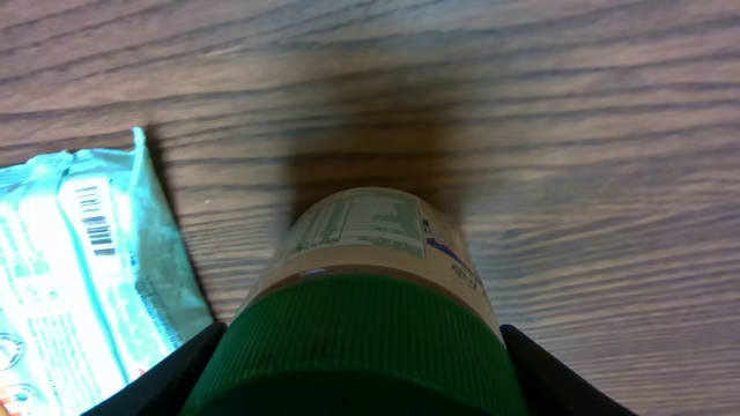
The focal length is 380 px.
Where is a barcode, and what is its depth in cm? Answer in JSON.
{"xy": [96, 224], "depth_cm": 12.0}
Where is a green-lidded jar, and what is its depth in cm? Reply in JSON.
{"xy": [363, 336], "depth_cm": 5.8}
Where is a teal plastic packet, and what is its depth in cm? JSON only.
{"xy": [104, 306], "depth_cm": 12.8}
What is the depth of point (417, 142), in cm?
12.4
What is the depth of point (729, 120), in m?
0.115
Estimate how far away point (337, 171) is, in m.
0.129
